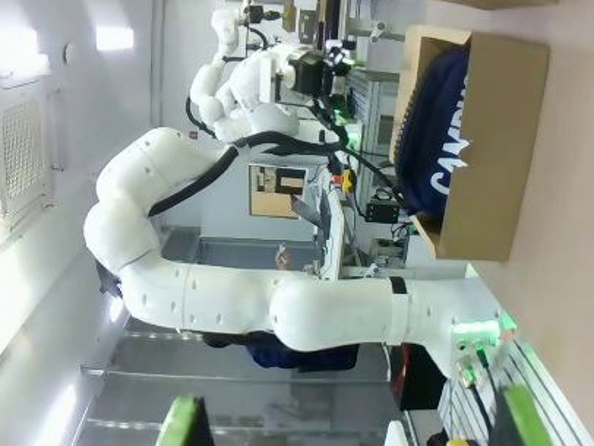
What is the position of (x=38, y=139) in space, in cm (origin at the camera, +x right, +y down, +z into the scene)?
(-155.2, -52.2, 289.0)

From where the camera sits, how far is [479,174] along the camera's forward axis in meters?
0.510

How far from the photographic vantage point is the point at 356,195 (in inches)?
96.98

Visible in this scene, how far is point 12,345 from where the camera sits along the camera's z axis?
8.958ft

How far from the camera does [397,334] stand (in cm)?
83.4

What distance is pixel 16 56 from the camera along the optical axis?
2.550m

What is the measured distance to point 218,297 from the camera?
81.1 centimetres

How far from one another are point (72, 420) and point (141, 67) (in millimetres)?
3284

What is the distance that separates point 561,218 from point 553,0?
21.5cm

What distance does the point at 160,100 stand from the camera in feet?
18.493

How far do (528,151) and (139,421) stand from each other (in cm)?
382.5

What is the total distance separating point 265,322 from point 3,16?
2.515 metres

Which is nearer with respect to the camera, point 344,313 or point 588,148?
point 588,148

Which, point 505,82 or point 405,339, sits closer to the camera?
point 505,82

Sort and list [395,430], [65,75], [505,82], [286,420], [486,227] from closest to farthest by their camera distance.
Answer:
[505,82]
[486,227]
[395,430]
[65,75]
[286,420]

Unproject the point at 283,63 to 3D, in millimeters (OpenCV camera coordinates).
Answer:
(-26, -285, 912)

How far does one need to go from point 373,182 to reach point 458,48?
1.849 meters

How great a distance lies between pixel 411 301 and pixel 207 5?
17.526 feet

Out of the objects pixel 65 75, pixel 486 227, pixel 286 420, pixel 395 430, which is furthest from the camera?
pixel 286 420

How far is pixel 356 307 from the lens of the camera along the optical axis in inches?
31.91

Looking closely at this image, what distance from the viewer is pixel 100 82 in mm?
3880

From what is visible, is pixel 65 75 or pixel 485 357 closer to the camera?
pixel 485 357

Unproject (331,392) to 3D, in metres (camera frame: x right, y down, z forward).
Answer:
(0.288, 1.446, 4.322)
